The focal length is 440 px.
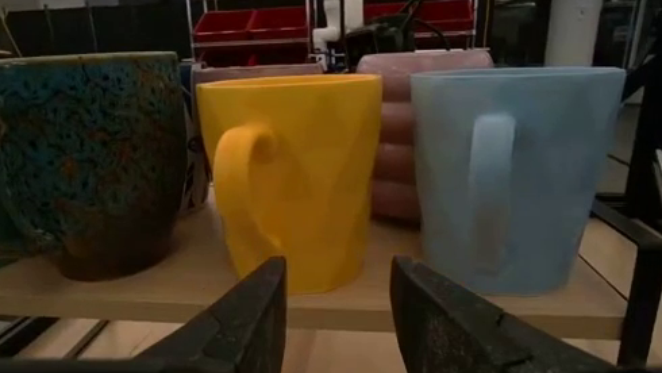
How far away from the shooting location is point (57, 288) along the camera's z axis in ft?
0.717

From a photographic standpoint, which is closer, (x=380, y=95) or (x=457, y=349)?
(x=457, y=349)

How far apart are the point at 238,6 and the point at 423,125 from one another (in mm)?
3853

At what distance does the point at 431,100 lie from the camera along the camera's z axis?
0.661 feet

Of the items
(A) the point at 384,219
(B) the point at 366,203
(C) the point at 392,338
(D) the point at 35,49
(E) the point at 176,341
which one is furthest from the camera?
(D) the point at 35,49

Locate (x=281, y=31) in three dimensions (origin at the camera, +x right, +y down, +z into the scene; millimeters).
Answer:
(-407, -1256, 3587)

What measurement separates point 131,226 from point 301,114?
0.107 metres

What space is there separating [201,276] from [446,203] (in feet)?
0.428

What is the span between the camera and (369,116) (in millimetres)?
202

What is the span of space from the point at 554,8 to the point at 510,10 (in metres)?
0.437

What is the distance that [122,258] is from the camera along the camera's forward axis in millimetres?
222

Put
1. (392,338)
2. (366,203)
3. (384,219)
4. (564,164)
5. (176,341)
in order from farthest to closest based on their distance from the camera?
(392,338) → (384,219) → (366,203) → (564,164) → (176,341)

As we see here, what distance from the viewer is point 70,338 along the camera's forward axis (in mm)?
403

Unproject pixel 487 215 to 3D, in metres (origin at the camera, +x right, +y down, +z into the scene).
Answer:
(0.061, 0.011, 0.174)

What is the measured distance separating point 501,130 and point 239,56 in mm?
3698

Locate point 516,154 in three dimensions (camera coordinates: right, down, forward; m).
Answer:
(0.074, -0.013, 0.181)

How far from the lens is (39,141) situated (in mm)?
186

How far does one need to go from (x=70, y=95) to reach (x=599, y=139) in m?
0.227

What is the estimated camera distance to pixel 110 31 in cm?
412.2

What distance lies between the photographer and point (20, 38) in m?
4.197

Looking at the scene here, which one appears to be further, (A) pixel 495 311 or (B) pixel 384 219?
(B) pixel 384 219

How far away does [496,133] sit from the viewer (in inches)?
6.38

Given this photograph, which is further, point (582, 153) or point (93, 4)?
point (93, 4)
